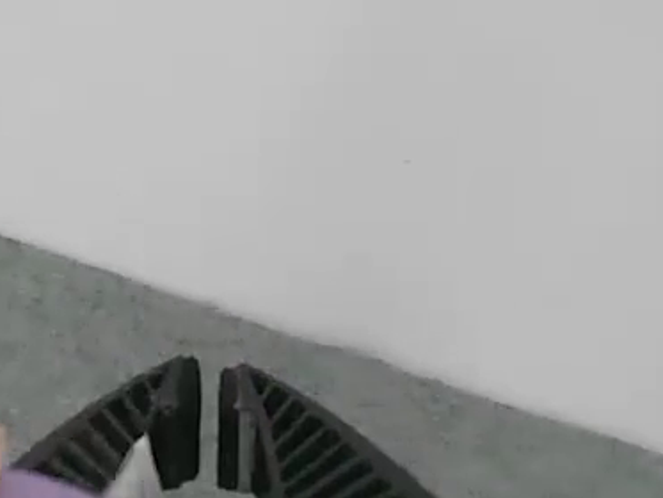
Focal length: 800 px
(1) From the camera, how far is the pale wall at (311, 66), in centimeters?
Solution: about 39.9 centimeters
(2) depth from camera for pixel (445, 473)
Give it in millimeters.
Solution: about 433 millimeters
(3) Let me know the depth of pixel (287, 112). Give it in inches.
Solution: about 16.2 inches
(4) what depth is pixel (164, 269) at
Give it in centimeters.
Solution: about 46.7 centimeters
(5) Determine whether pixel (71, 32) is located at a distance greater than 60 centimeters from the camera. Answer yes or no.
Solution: no
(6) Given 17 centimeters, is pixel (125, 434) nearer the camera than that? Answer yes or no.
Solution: yes
